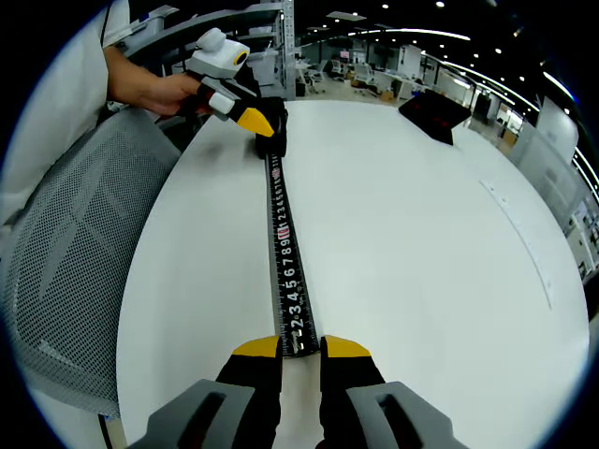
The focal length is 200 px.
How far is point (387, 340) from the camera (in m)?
0.129
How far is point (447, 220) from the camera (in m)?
0.205
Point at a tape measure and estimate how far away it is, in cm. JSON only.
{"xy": [292, 299], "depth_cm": 13.8}
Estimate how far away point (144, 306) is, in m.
0.137
